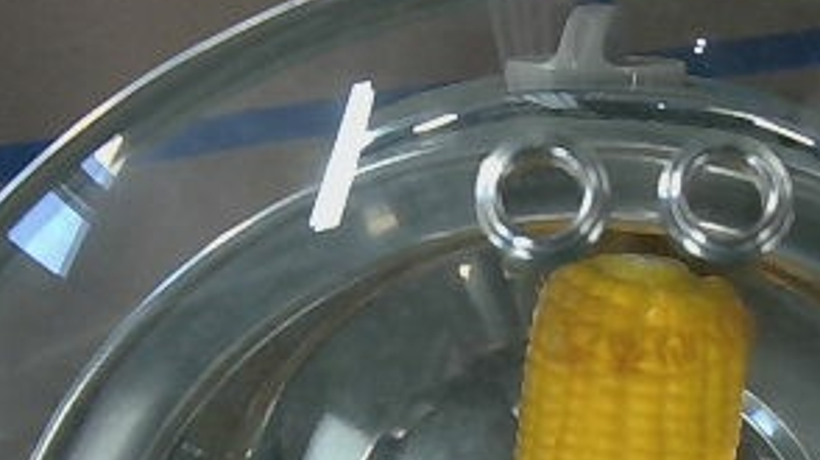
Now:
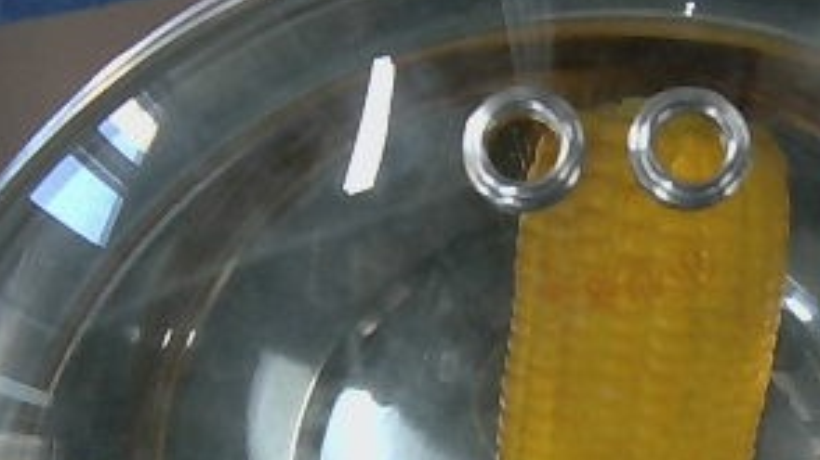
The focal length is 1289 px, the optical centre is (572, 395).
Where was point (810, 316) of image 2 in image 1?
[770, 430]
